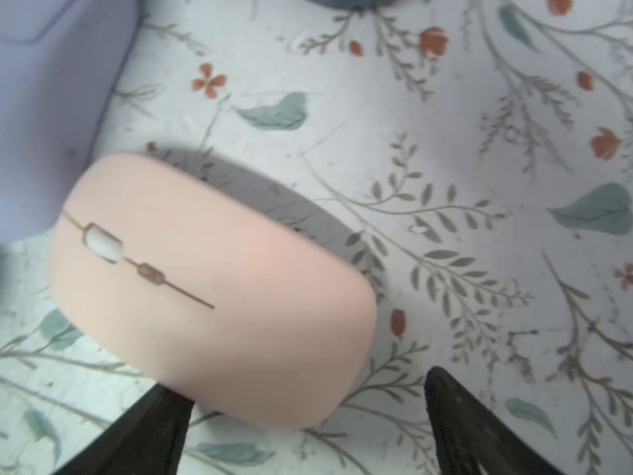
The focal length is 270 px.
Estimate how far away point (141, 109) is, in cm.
10.2
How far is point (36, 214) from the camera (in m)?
0.09
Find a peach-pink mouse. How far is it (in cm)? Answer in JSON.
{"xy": [205, 292], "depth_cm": 8.1}
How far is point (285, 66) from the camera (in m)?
0.10
